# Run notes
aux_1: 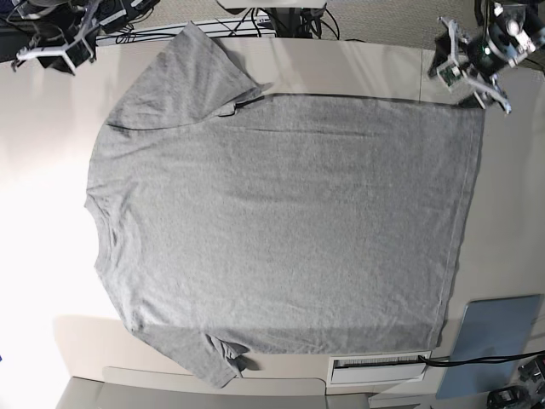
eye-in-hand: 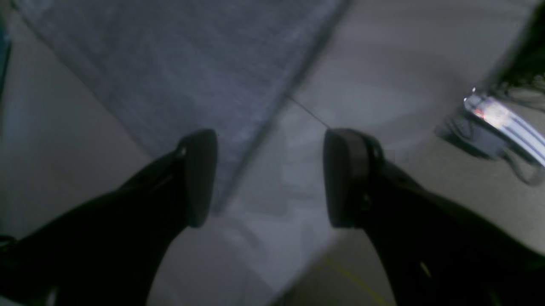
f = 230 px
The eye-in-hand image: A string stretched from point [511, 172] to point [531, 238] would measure 21.0 cm.
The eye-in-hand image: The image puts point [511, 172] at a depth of 68.7 cm.
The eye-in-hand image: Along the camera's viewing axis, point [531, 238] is 69.0 cm out.
